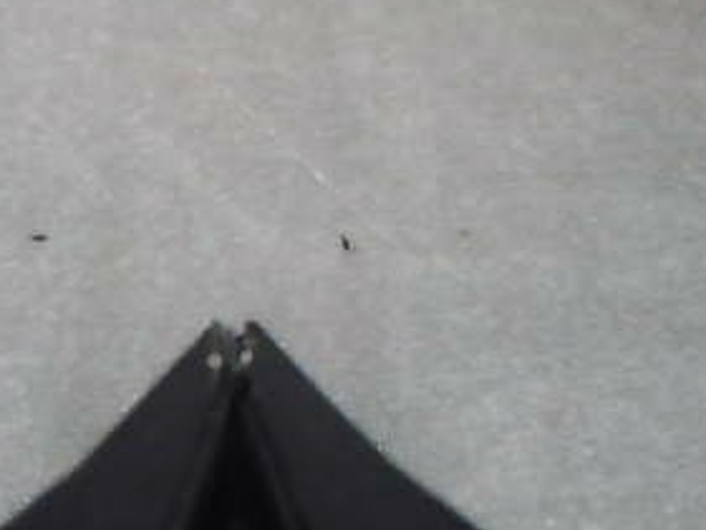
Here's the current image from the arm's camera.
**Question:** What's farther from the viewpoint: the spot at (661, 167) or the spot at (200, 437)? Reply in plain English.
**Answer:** Farther: the spot at (661, 167)

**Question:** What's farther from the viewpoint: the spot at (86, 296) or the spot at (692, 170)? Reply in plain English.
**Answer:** Farther: the spot at (692, 170)

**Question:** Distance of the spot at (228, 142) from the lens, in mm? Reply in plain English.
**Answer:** Its depth is about 294 mm.

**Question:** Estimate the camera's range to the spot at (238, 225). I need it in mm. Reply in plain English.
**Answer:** Estimated at 274 mm.

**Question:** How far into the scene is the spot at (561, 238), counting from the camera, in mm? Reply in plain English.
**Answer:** Depth: 280 mm.

